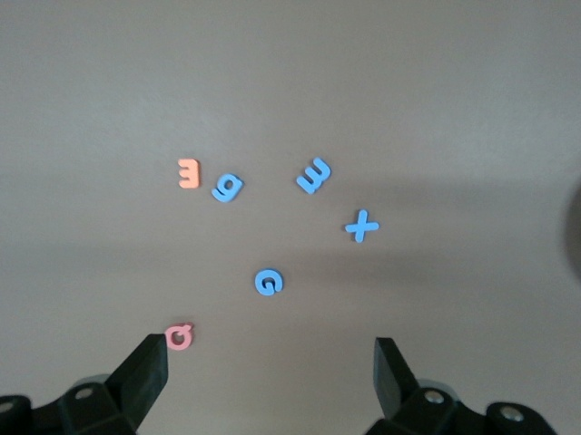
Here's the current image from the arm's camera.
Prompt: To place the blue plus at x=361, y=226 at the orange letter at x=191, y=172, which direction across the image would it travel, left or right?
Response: left

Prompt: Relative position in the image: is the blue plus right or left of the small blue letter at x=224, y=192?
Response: right

